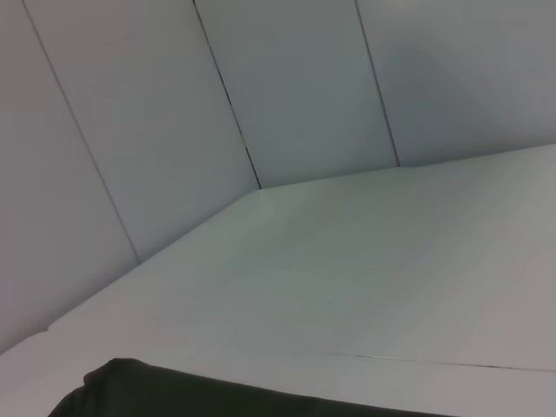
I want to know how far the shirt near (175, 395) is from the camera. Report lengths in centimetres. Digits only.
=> 52.7
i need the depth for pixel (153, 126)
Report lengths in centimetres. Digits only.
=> 108.1
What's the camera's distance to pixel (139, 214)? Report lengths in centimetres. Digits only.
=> 104.6
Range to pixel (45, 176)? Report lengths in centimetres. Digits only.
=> 91.3
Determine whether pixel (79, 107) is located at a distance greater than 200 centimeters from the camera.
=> No.
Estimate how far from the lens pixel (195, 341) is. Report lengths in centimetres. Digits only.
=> 63.0
